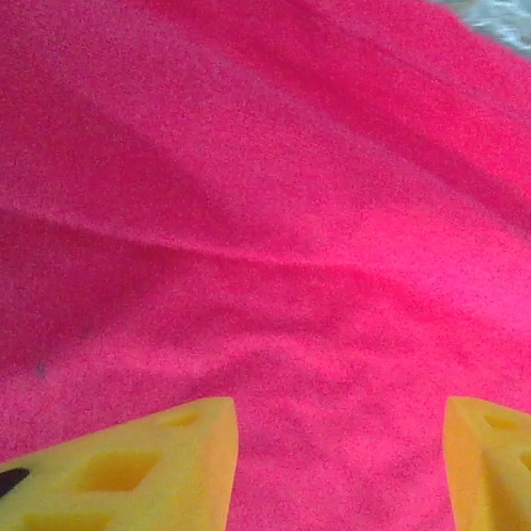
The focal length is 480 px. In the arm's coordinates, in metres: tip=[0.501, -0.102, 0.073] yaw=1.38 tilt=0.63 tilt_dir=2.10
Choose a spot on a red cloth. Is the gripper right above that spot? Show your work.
Red cloth: at (241, 173)
Spot straight below the gripper: (255, 359)
Offset right in the picture: about -0.005 m
Offset up in the picture: about 0.052 m
Picture right, in the arm's axes = (cos(yaw), sin(yaw)) = (cos(1.38), sin(1.38)) = (0.190, 0.982)
Picture up, in the arm's axes = (-sin(yaw), cos(yaw)) = (-0.982, 0.190)
Move = offset right * picture right + offset up * picture up = -0.005 * (0.190, 0.982) + 0.052 * (-0.982, 0.190) = (-0.052, 0.005) m
Target = tip + move = (0.501, -0.102) + (-0.052, 0.005) = (0.449, -0.097) m
Length of the move = sqrt((-0.052)^2 + 0.005^2) = 0.052 m
Lined up (within 0.02 m)? 0.052 >= 0.02, so no
